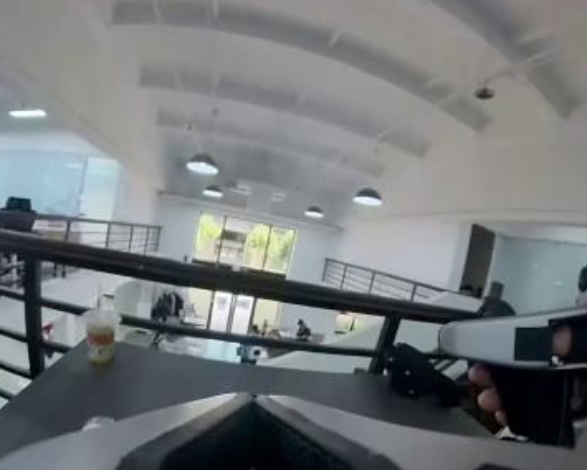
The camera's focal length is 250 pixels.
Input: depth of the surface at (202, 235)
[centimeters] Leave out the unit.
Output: 657.9
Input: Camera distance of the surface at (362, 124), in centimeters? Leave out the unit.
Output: 475.7
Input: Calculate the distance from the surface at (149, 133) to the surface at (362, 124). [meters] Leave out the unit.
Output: 4.320
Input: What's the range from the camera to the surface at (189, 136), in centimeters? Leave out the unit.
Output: 545.0
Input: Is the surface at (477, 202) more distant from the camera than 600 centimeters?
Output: no
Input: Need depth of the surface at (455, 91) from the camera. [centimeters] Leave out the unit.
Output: 327.1
